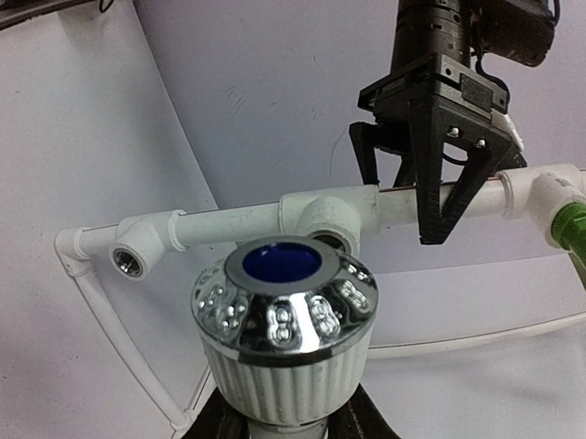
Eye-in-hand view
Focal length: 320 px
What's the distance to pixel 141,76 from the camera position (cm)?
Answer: 44.2 cm
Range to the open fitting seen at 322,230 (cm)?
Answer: 16.9 cm
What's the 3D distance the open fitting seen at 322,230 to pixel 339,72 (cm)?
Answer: 40.4 cm
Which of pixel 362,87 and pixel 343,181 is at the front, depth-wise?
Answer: Pixel 362,87
